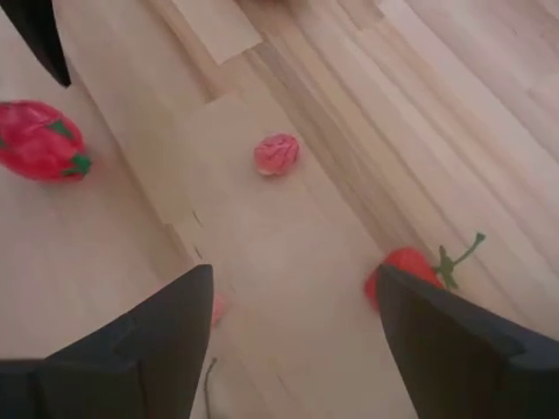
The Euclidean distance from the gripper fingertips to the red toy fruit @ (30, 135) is 0.195 m.
